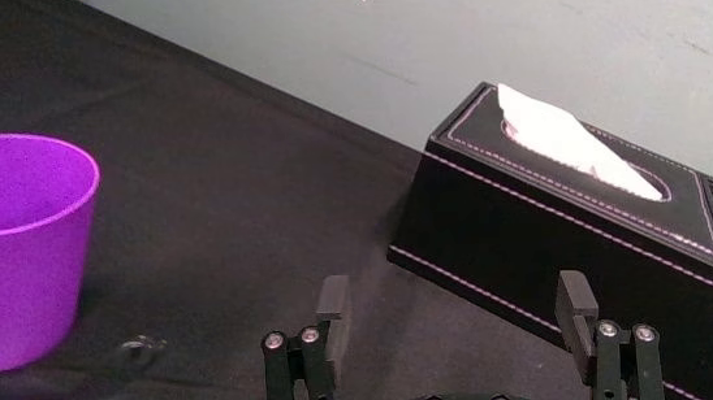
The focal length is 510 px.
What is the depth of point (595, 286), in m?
0.287
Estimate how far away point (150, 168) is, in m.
0.345
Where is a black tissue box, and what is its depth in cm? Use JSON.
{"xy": [586, 224], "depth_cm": 27.6}
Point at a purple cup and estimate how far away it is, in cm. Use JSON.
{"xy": [39, 243], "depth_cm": 18.1}
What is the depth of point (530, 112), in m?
0.330
